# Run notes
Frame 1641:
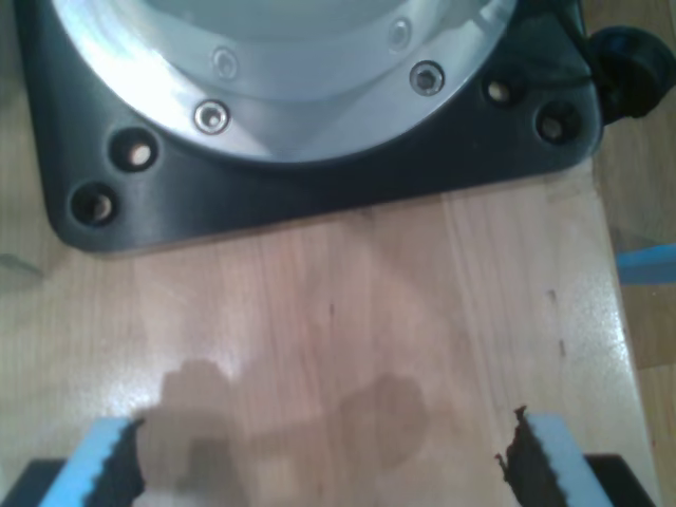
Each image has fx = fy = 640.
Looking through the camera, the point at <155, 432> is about 170 mm away.
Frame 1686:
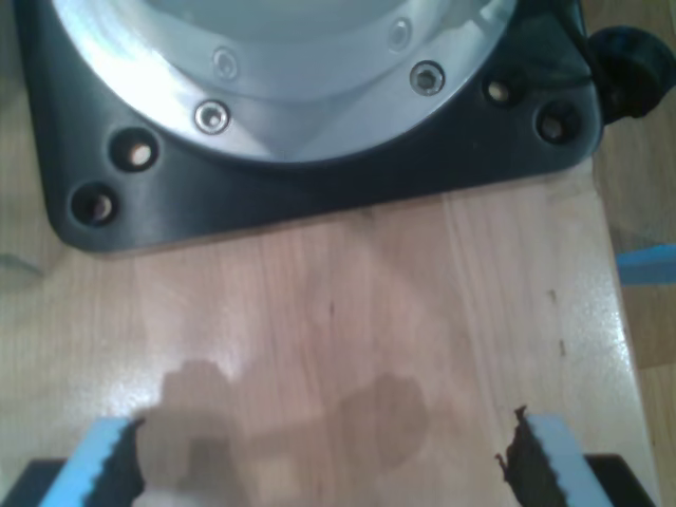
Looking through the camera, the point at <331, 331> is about 173 mm away.
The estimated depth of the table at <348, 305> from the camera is 173 mm.
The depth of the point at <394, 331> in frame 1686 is 174 mm.
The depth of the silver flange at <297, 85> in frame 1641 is 120 mm.
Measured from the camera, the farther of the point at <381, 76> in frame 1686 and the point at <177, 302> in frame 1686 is the point at <177, 302> in frame 1686.
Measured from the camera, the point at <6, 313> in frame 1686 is 170 mm away.
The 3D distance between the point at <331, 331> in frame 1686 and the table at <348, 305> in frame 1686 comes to 9 mm.
